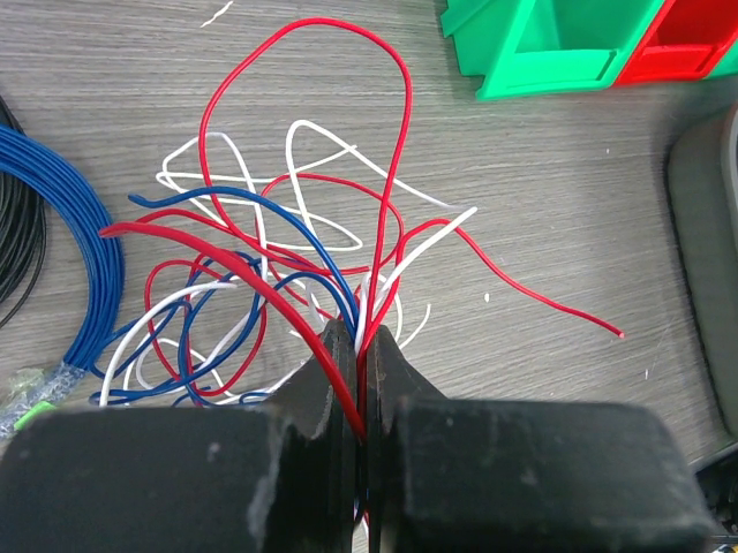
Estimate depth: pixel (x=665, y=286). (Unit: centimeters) 39.9
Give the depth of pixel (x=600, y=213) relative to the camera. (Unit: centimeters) 36.6
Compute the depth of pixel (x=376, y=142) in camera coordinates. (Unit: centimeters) 28.3
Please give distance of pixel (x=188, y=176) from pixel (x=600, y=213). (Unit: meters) 0.310
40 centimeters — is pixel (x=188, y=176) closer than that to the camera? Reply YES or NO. YES
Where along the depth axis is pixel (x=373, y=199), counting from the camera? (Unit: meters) 0.282
